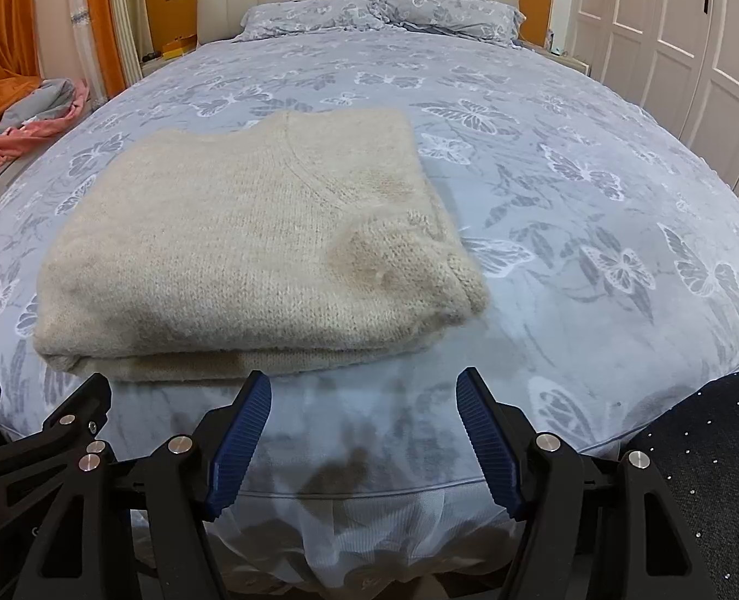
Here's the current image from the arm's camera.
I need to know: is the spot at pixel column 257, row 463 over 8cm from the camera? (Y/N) Y
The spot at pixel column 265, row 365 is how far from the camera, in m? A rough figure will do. 0.16
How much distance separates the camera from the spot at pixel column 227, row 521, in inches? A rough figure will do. 5
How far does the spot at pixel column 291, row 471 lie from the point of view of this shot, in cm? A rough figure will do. 15
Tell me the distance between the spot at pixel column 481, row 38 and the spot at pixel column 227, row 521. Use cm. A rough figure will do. 186
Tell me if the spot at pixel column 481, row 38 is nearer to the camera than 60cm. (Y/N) N
